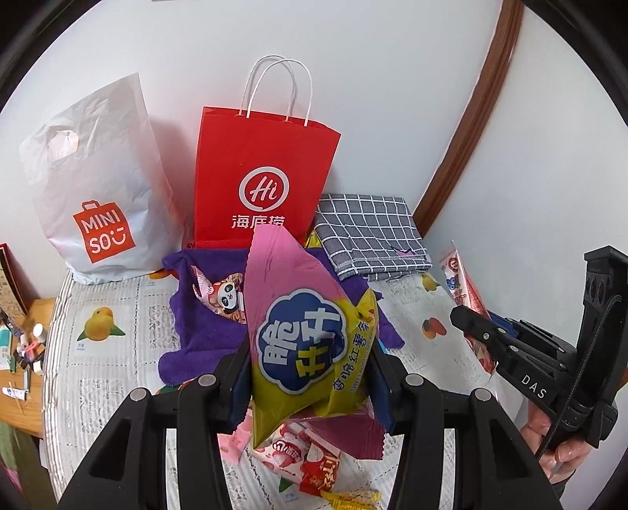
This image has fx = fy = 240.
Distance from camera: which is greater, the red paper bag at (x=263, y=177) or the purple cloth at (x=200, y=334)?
red paper bag
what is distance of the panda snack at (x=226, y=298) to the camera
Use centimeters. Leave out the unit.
33.3
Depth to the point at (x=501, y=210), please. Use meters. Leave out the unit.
0.518
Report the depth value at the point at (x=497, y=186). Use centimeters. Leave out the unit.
51.2
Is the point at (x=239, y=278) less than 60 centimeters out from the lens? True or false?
True.
